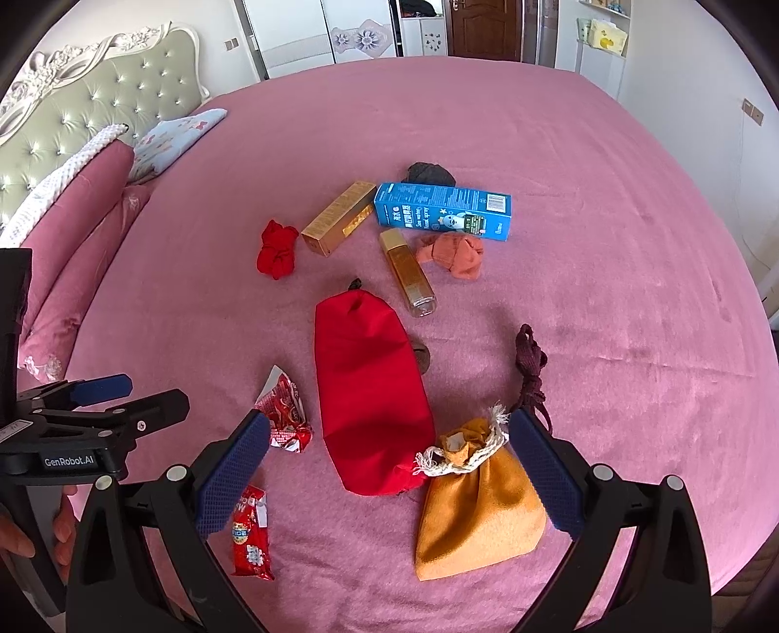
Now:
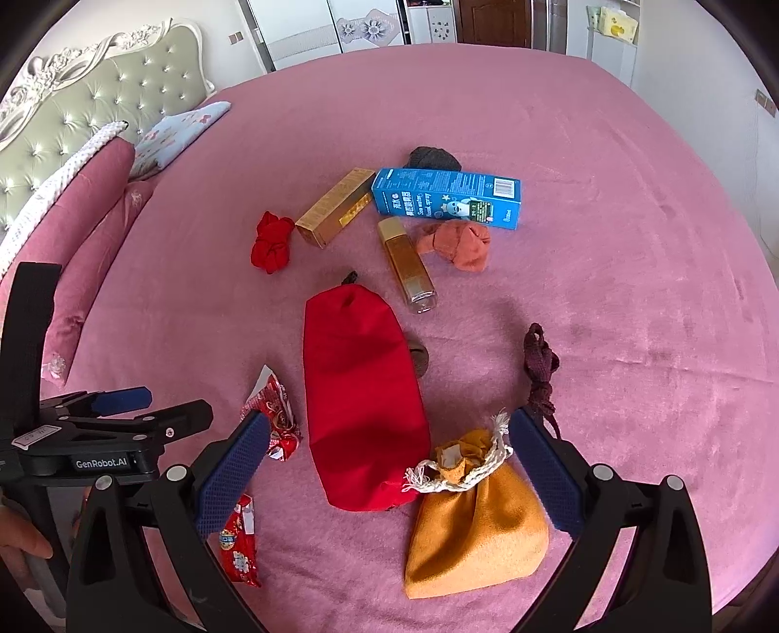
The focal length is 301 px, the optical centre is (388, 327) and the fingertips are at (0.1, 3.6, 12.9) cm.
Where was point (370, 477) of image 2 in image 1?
[383, 463]
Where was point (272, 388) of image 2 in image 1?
[284, 386]
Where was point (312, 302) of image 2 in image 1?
[321, 306]
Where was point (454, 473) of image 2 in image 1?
[459, 456]
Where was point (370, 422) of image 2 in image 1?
[379, 415]
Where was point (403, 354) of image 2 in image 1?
[407, 353]
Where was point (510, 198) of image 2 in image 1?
[501, 213]
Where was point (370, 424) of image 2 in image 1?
[379, 417]
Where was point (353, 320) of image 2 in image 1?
[360, 322]
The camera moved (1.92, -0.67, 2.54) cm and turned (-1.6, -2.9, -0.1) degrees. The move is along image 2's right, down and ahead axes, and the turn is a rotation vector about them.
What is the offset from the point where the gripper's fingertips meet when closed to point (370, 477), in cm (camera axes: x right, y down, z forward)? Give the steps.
In image 1: (383, 463)
Lens distortion: small
With the camera's turn undone = (383, 463) rotated by (1.6, 2.9, 0.1) degrees = (398, 453)
Parallax in x = 398 - 370 = 28 px
Pixels from centre = 398 - 388 = 10 px
Depth = (focal length * move right - pixels from centre * move ahead) / parallax = (301 * 1.92 - 10 * 2.54) / 28 = (577.92 - 25.4) / 28 = 552.52 / 28 = 19.7 cm
Right of the camera: about -1.3 cm
Down from the camera: about 10.8 cm
Offset = (right, down, depth) - fingertips = (-1.3, 10.8, 19.7) - (0.1, 3.6, 12.9) = (-1.4, 7.2, 6.8) cm
Between the fingers? no
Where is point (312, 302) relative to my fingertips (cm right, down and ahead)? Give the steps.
In image 1: (321, 306)
Lens distortion: small
With the camera's turn undone = (321, 306) rotated by (1.6, 2.9, 0.1) degrees = (337, 298)
Parallax in x = 337 - 312 = 25 px
Pixels from centre = 337 - 388 = -51 px
Depth = (focal length * move right - pixels from centre * move ahead) / parallax = (301 * 1.92 - (-51) * 2.54) / 25 = (577.92 - (-129.54)) / 25 = 707.46 / 25 = 28.3 cm
Right of the camera: about -7.3 cm
Down from the camera: about -2.4 cm
Offset = (right, down, depth) - fingertips = (-7.3, -2.4, 28.3) - (0.1, 3.6, 12.9) = (-7.4, -6.0, 15.4) cm
Between the fingers? no
